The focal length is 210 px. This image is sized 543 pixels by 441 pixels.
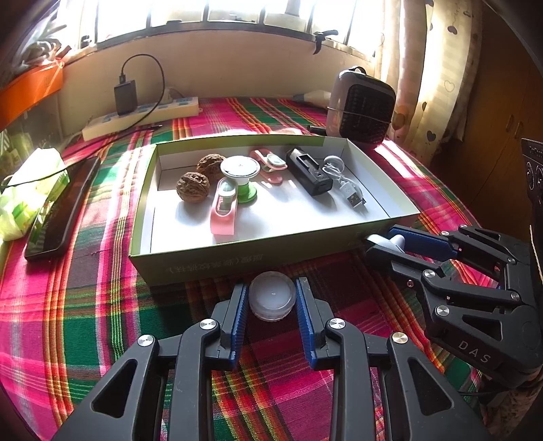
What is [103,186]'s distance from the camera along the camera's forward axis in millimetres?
183

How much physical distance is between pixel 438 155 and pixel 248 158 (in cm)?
103.2

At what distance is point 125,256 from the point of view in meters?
0.136

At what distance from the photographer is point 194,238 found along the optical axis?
156 millimetres

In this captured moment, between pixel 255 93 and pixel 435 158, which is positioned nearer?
pixel 255 93

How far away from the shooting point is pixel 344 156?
26.5 cm

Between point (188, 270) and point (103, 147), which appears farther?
point (103, 147)

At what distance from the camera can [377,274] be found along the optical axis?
6.29 inches

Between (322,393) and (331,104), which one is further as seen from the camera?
(331,104)

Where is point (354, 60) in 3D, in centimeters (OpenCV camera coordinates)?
(26.3, -54.1, 46.0)

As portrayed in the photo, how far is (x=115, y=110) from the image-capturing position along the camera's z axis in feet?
1.115

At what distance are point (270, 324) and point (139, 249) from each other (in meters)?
0.097

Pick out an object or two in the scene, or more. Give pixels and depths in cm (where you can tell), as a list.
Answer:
- small translucent round jar (272, 296): 11.1 cm
- USB cable (351, 197)
- black charger (309, 171): 20.8 cm

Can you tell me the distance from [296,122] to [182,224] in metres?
0.323

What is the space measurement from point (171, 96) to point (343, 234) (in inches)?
18.14

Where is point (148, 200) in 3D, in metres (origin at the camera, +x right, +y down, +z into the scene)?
(-0.102, -0.024, 0.151)

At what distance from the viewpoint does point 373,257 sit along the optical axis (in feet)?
0.424

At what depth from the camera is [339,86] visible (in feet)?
0.831
